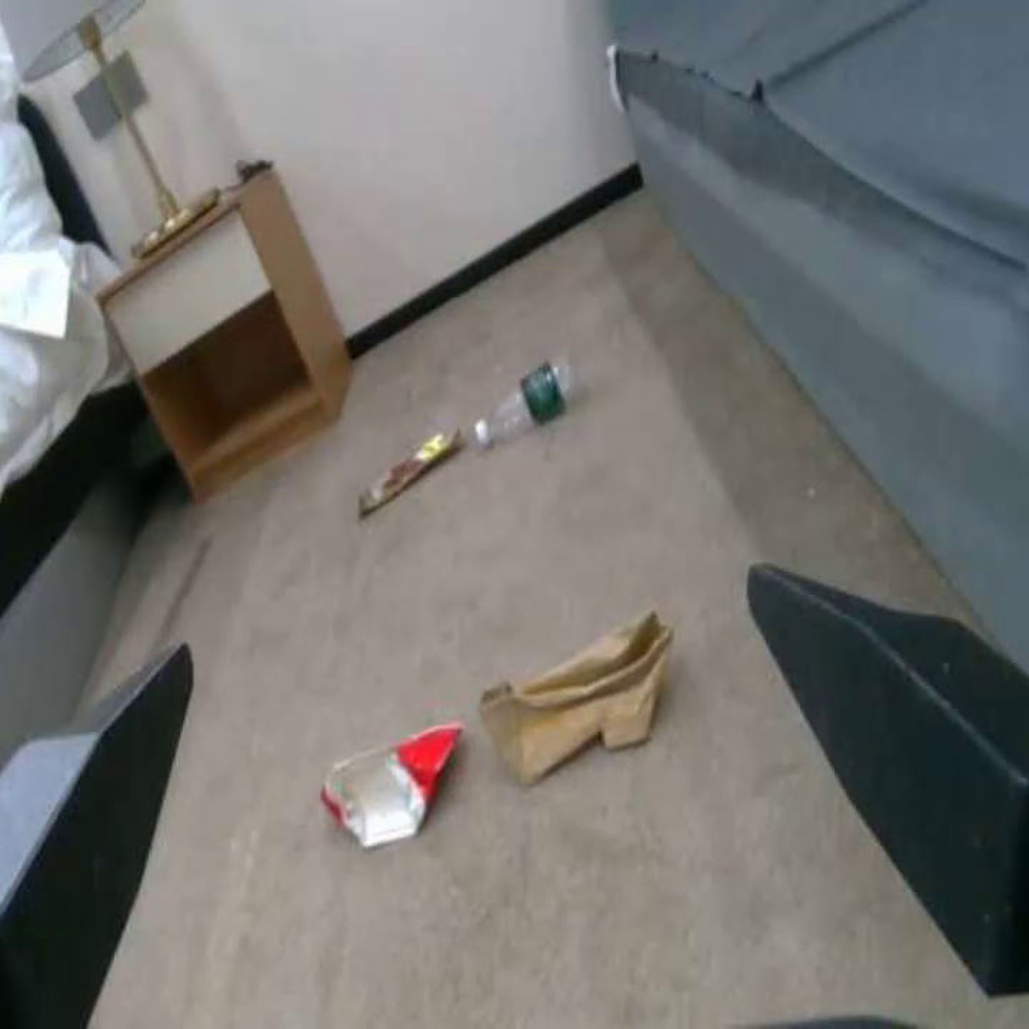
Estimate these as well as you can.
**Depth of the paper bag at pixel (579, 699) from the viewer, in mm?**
~663 millimetres

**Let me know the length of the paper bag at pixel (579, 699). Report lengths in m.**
~0.168 metres

